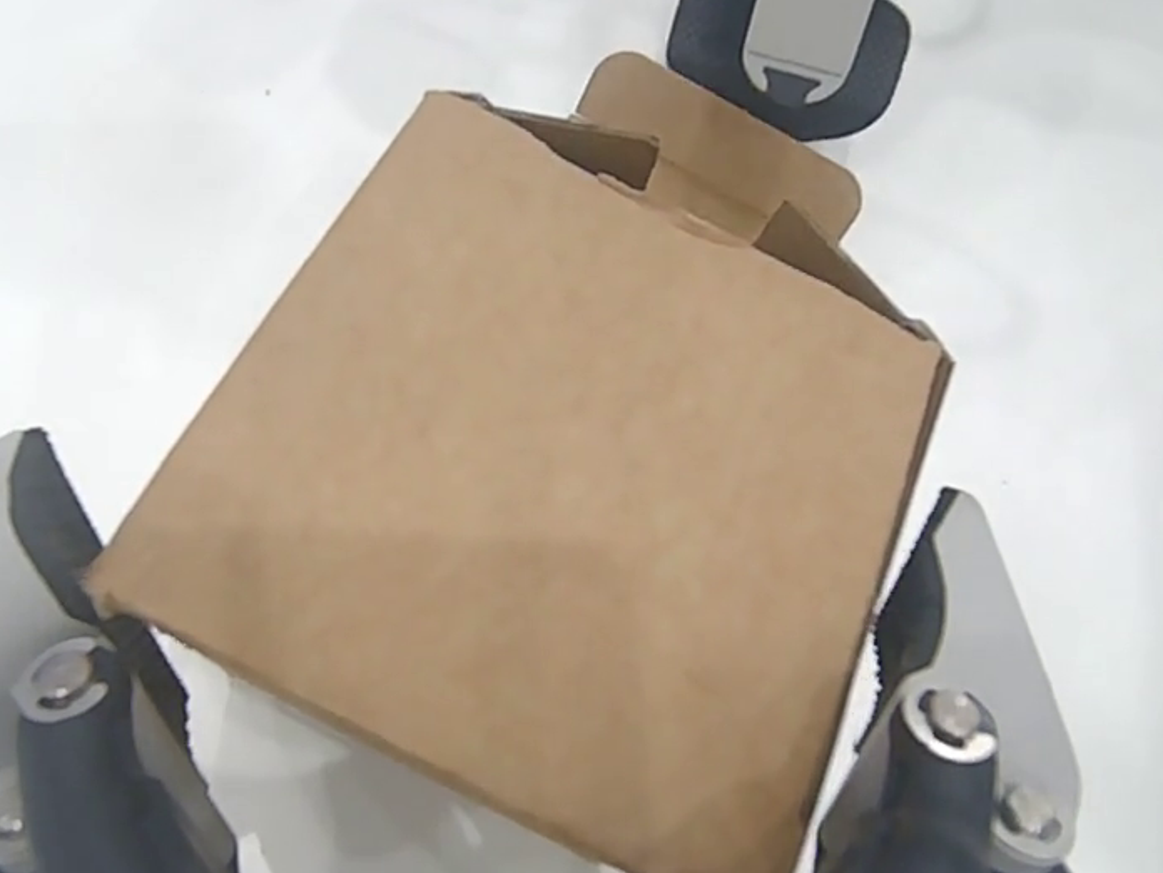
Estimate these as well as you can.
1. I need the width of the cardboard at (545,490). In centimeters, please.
about 8.3cm
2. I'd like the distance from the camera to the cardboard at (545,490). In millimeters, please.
about 97mm
